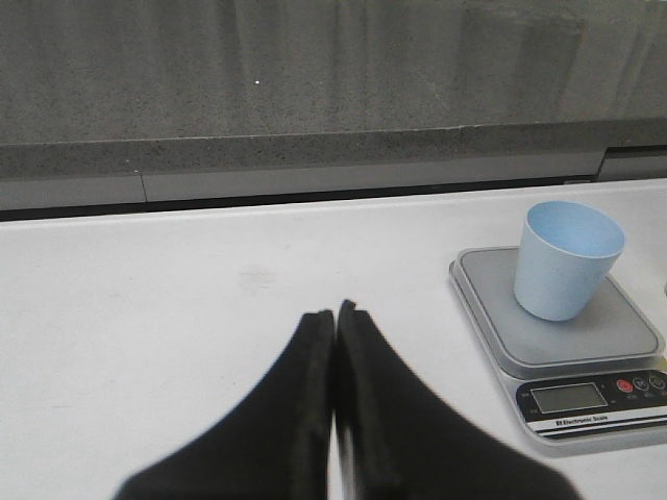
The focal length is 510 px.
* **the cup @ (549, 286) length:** 10.0 centimeters
